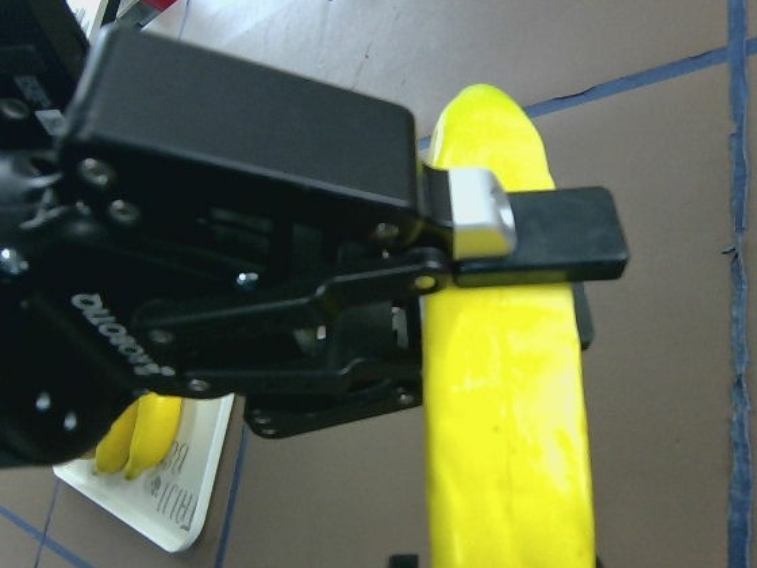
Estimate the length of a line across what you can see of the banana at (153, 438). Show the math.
Physical size ≈ 3.8 cm
Edges: (133, 434), (170, 442)
Size in pixels = √((170 - 133)² + (442 - 434)²) = 38 px
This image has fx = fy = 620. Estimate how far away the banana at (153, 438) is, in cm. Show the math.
Distance from the camera = focal length · physical size / size in pixels = 620 · 3.8 / 38 = 62.0 cm
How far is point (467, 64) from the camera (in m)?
0.477
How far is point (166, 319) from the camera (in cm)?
13.4
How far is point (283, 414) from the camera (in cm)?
17.7
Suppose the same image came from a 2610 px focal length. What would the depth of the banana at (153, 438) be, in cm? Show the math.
Distance from the camera = focal length · physical size / size in pixels = 2610 · 3.8 / 38 = 261.0 cm
